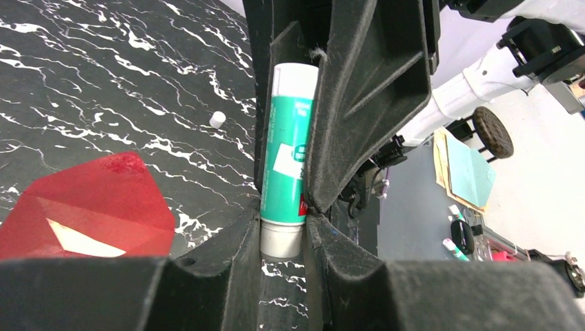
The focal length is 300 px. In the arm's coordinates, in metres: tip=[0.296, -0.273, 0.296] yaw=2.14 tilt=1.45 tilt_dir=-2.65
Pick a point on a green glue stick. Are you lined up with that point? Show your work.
Green glue stick: at (283, 206)
Spot straight below the gripper: (282, 203)
Error right in the picture ~ -0.017 m
Error up in the picture ~ -0.017 m
Picture right, in the arm's axes = (cos(yaw), sin(yaw)) = (cos(2.14), sin(2.14)) = (-0.539, 0.842)
Picture up, in the arm's axes = (-sin(yaw), cos(yaw)) = (-0.842, -0.539)
Move = error right * picture right + error up * picture up = -0.017 * (-0.539, 0.842) + (-0.017) * (-0.842, -0.539) = (0.023, -0.005) m
New position = tip + move = (0.296, -0.273) + (0.023, -0.005) = (0.319, -0.278) m
Distance to move = sqrt(0.023**2 + (-0.005)**2) = 0.024 m
Lined up (within 0.02 m)? 0.024 >= 0.02, so no
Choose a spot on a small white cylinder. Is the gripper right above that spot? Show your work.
Small white cylinder: at (218, 118)
Spot straight below the gripper: (282, 203)
Error right in the picture ~ 0.036 m (as if seen from straight overhead; perspective puts the point's pixel left of the landing spot)
Error up in the picture ~ 0.257 m
Picture right, in the arm's axes = (cos(yaw), sin(yaw)) = (cos(2.14), sin(2.14)) = (-0.539, 0.842)
Picture up, in the arm's axes = (-sin(yaw), cos(yaw)) = (-0.842, -0.539)
Move = error right * picture right + error up * picture up = 0.036 * (-0.539, 0.842) + 0.257 * (-0.842, -0.539) = (-0.236, -0.108) m
New position = tip + move = (0.296, -0.273) + (-0.236, -0.108) = (0.060, -0.381) m
Distance to move = sqrt((-0.236)**2 + (-0.108)**2) = 0.260 m
Lined up (within 0.02 m)? 0.260 >= 0.02, so no
